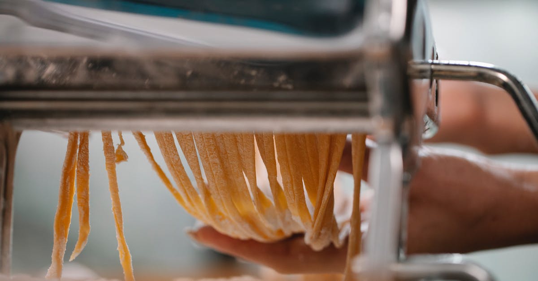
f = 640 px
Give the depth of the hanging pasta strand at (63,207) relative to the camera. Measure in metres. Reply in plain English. Approximately 0.29 m.
